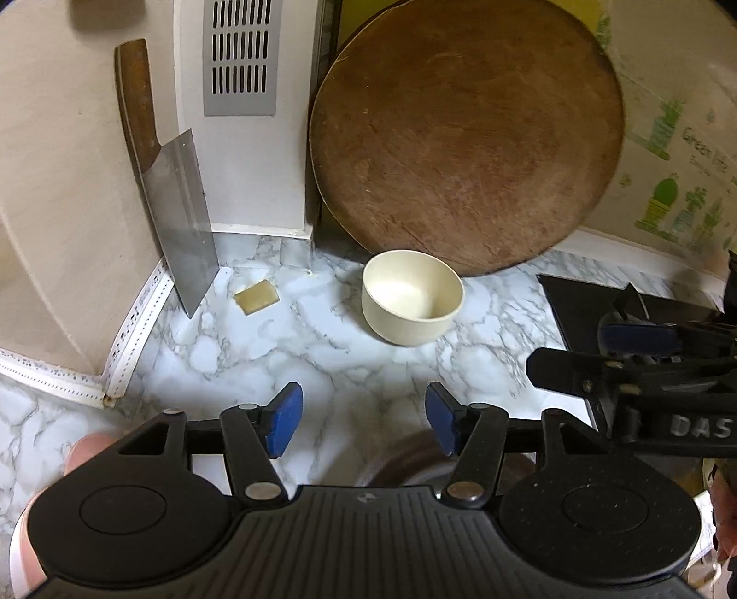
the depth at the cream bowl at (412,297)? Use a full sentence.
The cream bowl at (412,297) appears at a camera distance of 17.2 inches.
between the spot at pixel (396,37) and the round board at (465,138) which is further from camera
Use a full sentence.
From the camera's viewpoint, the farther of the spot at pixel (396,37) and the round board at (465,138) is the round board at (465,138).
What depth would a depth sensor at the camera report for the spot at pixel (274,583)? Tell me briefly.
The depth of the spot at pixel (274,583) is 1.4 inches.
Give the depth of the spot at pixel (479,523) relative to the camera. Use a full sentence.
The distance from the camera to the spot at pixel (479,523) is 1.9 inches.
